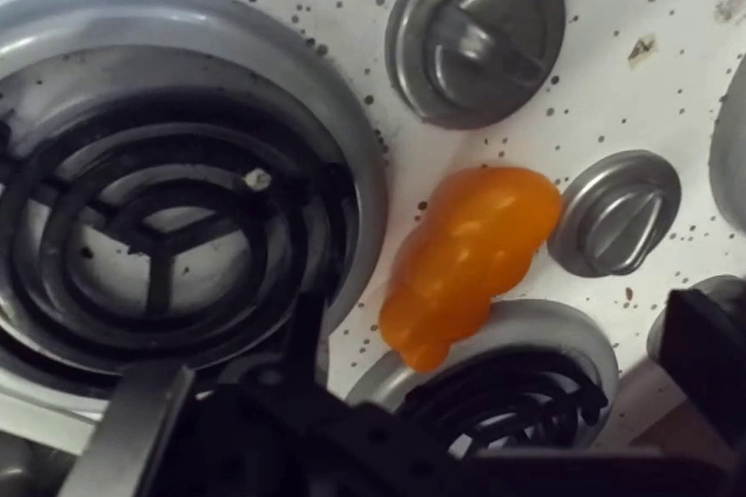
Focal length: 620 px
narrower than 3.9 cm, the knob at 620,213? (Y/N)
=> N.
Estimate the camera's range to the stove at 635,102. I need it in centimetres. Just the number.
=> 20.9
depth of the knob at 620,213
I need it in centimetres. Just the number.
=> 22.2
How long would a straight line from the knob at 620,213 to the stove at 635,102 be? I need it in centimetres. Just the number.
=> 3.9
